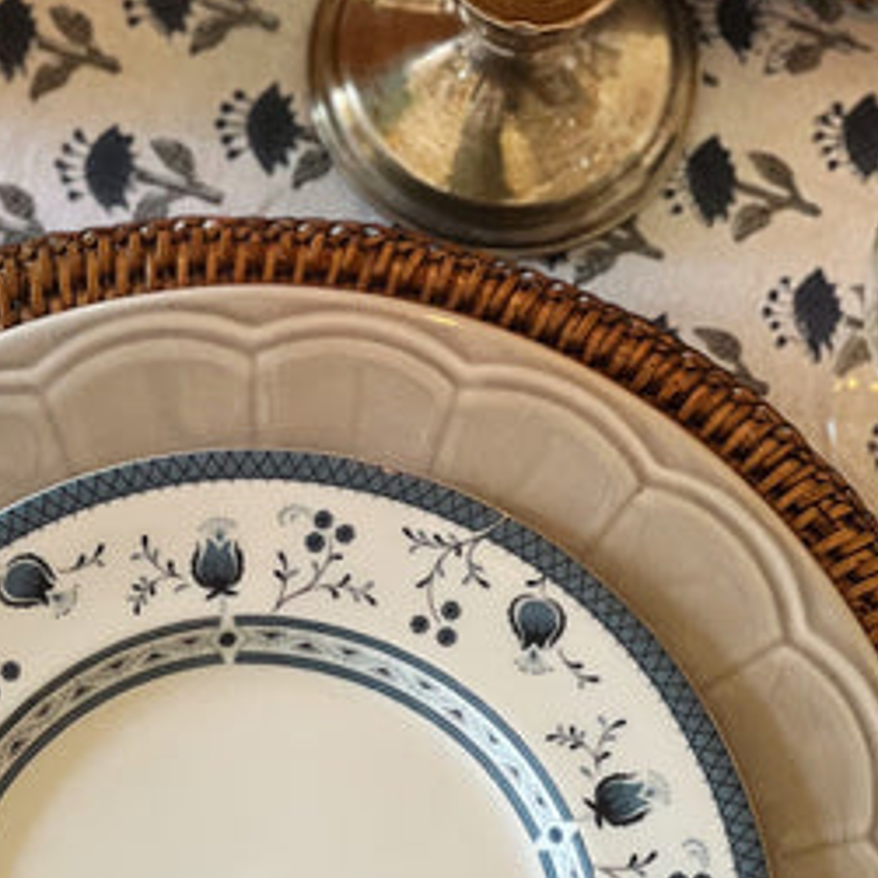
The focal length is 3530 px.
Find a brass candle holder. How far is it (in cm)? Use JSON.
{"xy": [501, 78], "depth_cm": 78.0}
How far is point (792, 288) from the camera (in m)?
0.790
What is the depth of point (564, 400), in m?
0.707
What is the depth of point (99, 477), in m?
0.696
